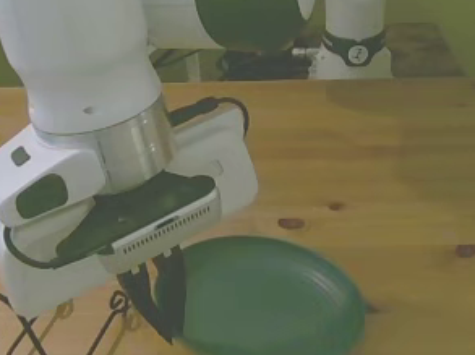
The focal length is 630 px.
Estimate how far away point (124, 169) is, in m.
0.395
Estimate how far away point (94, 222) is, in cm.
42.8
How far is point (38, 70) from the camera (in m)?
0.361
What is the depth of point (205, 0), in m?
0.392
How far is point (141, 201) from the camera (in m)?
0.443
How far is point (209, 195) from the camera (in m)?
0.472
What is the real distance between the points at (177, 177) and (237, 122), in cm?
6.5
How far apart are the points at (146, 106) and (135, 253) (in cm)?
12.1
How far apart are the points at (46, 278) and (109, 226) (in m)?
0.052
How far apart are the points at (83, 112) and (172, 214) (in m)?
0.119
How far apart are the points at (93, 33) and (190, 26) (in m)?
0.076
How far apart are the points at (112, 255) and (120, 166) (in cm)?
8.3
